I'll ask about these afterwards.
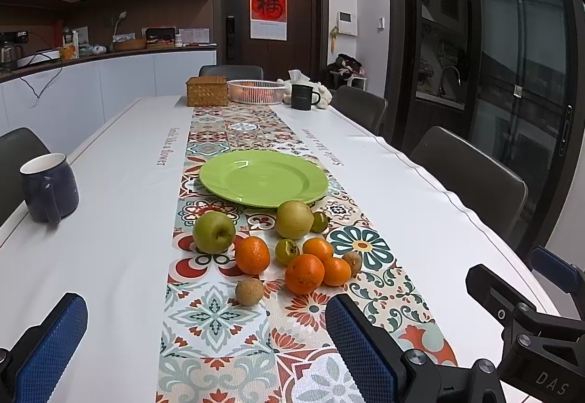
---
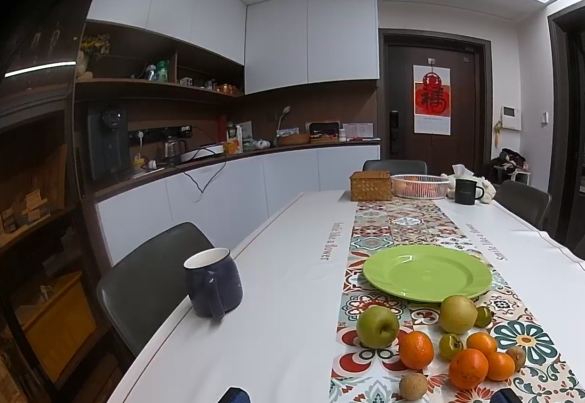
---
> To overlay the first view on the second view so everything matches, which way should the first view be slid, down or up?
down
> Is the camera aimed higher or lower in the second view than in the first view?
higher
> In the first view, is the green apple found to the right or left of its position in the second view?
left
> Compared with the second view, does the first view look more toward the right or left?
right
